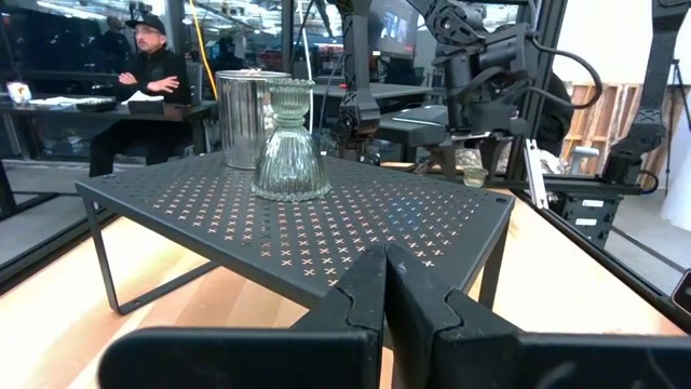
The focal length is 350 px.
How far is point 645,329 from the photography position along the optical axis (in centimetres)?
38.5

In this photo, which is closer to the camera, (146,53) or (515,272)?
(515,272)

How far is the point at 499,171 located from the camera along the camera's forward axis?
84.0 cm

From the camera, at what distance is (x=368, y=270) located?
84mm

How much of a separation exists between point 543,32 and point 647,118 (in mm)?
270

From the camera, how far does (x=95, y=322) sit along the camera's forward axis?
1.104ft

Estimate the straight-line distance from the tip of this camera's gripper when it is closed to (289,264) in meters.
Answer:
0.09

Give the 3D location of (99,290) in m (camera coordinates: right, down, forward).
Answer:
(-0.275, 0.102, 0.383)

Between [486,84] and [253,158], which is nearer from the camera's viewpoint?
[253,158]

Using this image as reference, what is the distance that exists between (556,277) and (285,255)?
434 mm

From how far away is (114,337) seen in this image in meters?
0.32

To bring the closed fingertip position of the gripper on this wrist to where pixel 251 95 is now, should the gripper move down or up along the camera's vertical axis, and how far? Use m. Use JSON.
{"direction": "up", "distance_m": 0.118}

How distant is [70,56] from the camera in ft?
10.23

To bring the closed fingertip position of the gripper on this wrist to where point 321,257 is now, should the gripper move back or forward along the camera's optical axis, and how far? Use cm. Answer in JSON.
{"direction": "forward", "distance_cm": 8.3}

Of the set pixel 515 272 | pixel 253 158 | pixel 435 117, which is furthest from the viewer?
pixel 435 117

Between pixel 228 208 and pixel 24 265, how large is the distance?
339 millimetres

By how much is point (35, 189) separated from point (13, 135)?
2.011 feet

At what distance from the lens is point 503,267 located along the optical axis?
0.49 meters

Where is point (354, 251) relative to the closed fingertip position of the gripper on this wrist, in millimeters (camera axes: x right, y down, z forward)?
(-7, 11, 90)

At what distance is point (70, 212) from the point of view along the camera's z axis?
10.225 ft

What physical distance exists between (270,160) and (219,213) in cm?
6.0

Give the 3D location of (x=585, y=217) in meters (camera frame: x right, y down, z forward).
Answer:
(0.552, 0.046, 0.806)

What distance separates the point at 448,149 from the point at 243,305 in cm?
38.4

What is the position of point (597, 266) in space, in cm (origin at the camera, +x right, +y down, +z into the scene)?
(36.9, 10.1, 51.2)

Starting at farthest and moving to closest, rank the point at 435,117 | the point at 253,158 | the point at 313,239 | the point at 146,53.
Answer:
the point at 146,53 → the point at 435,117 → the point at 253,158 → the point at 313,239

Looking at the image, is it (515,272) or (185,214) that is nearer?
(185,214)

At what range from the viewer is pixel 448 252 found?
19.2 centimetres
